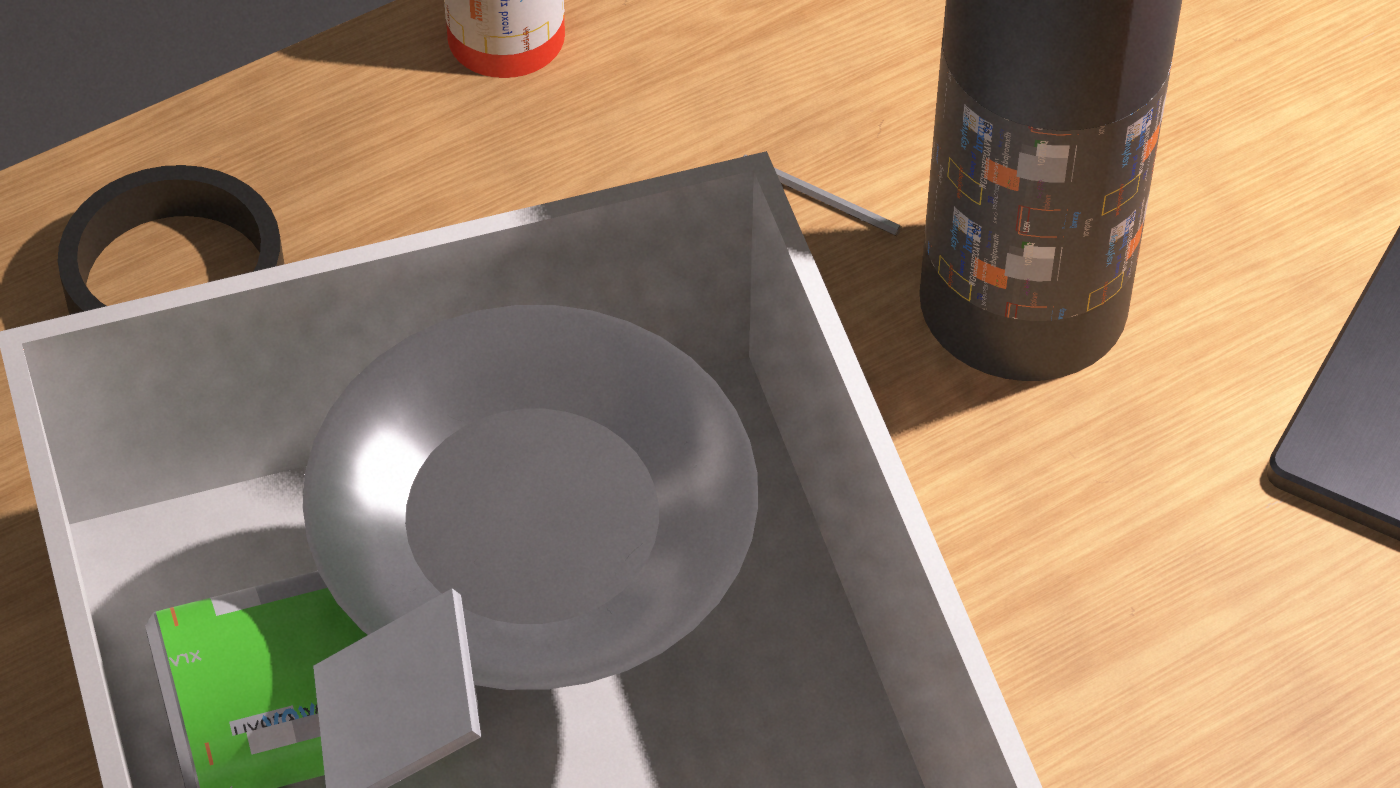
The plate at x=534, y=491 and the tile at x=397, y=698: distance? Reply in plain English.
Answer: About 0.11 metres, straight-line.
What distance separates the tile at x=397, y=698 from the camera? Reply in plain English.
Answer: The depth is 1.14 metres.
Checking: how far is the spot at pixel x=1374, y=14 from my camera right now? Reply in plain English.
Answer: 1.48 metres, roughly.
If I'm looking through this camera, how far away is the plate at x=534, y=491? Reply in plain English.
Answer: Roughly 1.22 metres from the viewpoint.
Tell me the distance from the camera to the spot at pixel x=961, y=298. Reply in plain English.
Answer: The spot at pixel x=961, y=298 sits about 1.33 metres away.
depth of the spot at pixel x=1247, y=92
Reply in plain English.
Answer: Maybe 1.45 metres.
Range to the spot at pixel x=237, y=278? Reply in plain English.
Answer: 1.23 metres.
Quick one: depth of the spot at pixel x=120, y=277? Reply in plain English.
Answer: Roughly 1.39 metres from the viewpoint.
